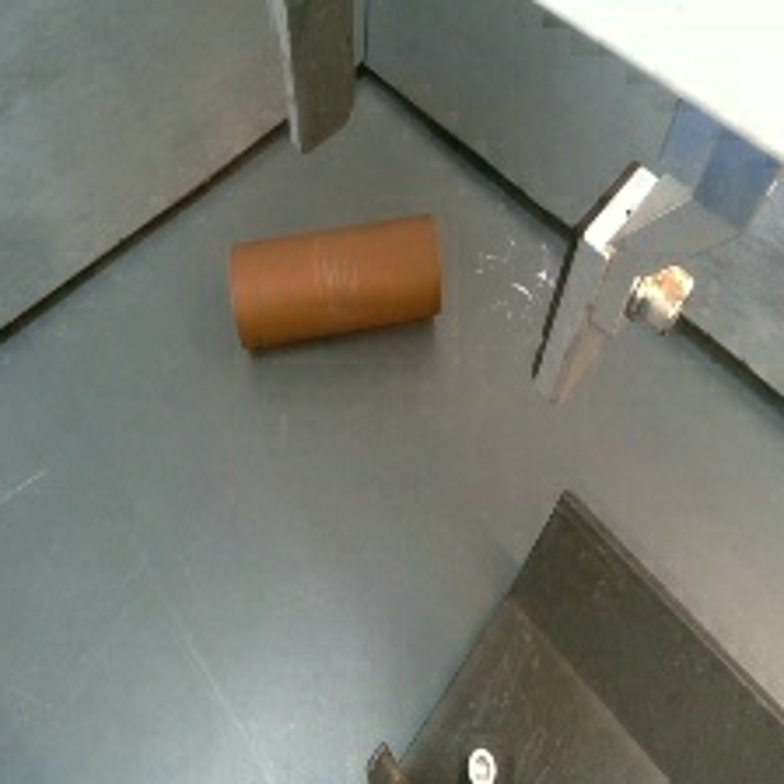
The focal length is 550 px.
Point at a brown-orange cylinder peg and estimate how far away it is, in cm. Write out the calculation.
Pixel: (334, 285)
Opposite edges: (234, 299), (437, 265)
Size in the image = √((437 - 234)² + (299 - 265)²) = 206 px
Real size ≈ 9.7 cm
Depth = focal length · real size / size in the image = 550 · 9.7 / 206 = 25.9 cm
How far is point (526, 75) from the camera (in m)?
0.33
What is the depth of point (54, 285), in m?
0.29
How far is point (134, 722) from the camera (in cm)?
20.7
